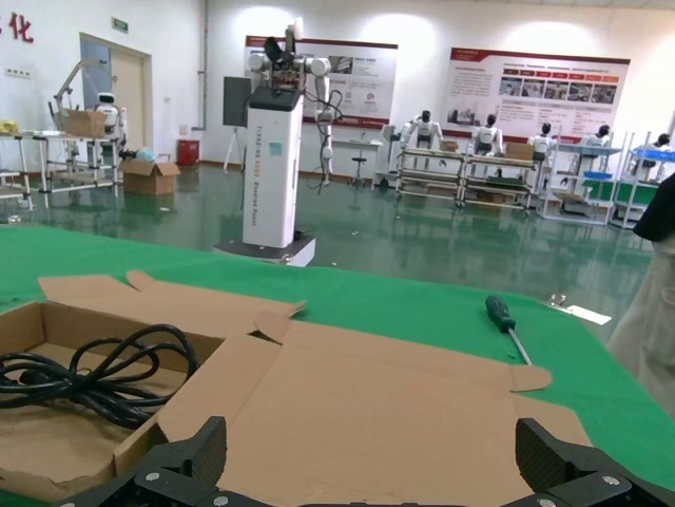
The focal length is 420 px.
1. For the lid at [369, 392] and pixel [280, 39], which is farther from the camera? Tell me briefly.
It's pixel [280, 39].
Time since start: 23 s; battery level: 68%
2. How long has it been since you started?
23 seconds.
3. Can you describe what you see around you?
I see a table with a green cover in front of me, holding an open cardboard box and a screwdriver. Beyond it is a large room with a shiny green floor, a tall white robot, and more robots at workbenches. Posters hang on the far white wall.
4. Checking: how far is pixel [424, 134] from my camera right now? A rough figure will do. Tell me briefly.
Approximately 6.2 m.
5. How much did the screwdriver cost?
I can't tell from the photo.
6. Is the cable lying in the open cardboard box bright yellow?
No, the cable in the box is black.
